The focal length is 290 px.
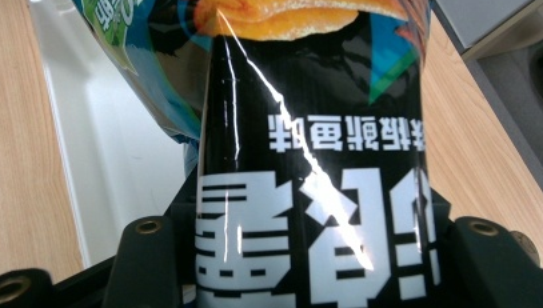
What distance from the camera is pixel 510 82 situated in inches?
53.34

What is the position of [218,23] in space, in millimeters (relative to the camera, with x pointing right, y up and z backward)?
(-12, 29, -64)

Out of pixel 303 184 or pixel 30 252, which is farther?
pixel 30 252

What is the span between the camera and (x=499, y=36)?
115.2cm

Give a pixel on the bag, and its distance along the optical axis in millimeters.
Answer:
[308, 171], 62 millimeters

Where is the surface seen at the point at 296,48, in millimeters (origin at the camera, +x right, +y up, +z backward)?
(6, 23, -64)

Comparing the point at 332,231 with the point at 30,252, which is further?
the point at 30,252

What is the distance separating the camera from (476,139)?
357 millimetres

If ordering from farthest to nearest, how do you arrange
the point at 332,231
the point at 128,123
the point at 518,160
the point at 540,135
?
1. the point at 540,135
2. the point at 518,160
3. the point at 128,123
4. the point at 332,231

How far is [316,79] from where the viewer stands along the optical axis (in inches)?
2.53

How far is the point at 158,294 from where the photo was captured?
0.172ft

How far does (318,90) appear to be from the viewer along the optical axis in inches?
2.53

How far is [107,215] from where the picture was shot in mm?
219

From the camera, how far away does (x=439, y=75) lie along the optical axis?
0.376m

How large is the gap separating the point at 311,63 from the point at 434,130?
33.4cm

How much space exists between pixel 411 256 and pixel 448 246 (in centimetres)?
1.5

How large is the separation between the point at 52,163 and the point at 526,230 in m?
0.481
